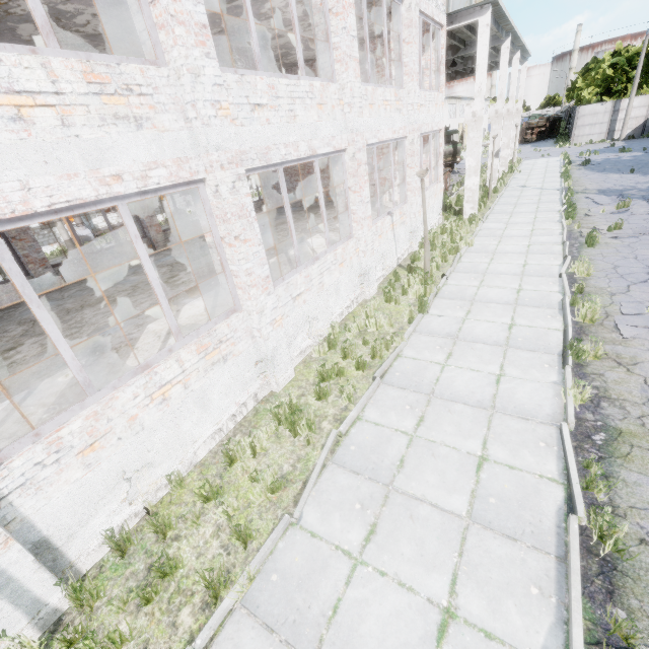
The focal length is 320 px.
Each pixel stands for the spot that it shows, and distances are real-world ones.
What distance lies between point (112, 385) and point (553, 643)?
541 centimetres

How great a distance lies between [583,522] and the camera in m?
3.71

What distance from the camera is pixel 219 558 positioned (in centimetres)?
404

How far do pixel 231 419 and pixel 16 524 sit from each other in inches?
116

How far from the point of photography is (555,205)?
15875mm

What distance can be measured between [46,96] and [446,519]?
20.8 feet

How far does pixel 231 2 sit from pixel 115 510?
38.9 feet

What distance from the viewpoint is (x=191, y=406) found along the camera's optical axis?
5.13 m

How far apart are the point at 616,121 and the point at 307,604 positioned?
49525 millimetres

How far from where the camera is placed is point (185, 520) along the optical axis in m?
4.54

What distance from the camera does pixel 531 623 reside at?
309 cm

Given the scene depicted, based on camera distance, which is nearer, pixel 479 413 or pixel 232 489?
pixel 232 489

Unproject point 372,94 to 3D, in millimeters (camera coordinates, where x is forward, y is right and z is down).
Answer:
(8672, 1287, -6138)

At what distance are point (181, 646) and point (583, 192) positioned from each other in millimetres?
23131

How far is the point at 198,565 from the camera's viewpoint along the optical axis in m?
4.00

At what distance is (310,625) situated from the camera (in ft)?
10.9

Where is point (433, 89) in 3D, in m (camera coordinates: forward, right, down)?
(13.88, 4.66, -10.04)

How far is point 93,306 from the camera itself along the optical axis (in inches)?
372

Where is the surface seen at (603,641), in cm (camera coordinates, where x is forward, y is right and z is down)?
(292, 251, 285)

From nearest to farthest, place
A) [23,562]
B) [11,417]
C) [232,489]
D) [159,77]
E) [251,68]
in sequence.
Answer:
[23,562], [159,77], [232,489], [11,417], [251,68]

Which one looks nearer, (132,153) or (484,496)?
(132,153)

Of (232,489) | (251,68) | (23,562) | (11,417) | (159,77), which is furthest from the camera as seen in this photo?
(251,68)

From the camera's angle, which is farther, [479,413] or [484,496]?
[479,413]
